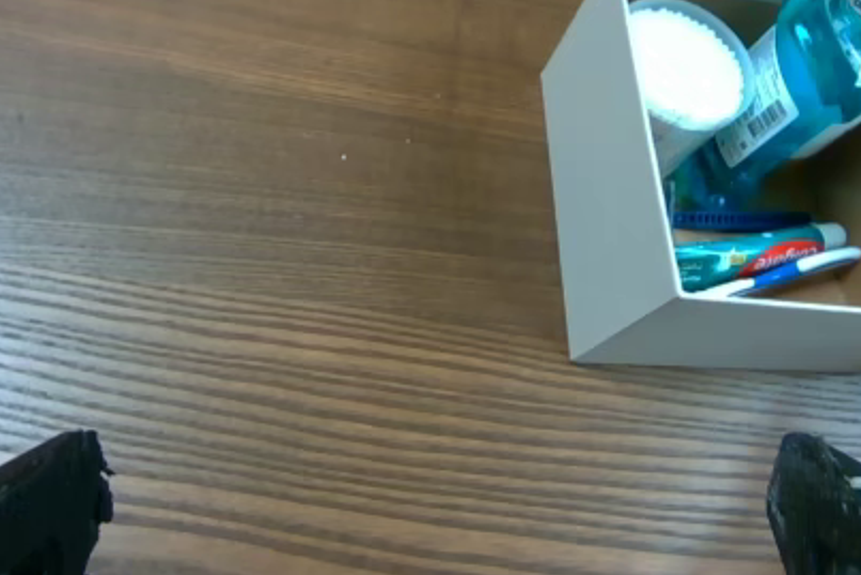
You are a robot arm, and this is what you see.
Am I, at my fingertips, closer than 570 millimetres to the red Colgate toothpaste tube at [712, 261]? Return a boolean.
True
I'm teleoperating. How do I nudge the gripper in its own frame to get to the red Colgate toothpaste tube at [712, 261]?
147 millimetres right; 112 millimetres down; 257 millimetres forward
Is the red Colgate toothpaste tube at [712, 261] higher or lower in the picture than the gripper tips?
Higher
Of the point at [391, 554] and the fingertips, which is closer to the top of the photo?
The fingertips
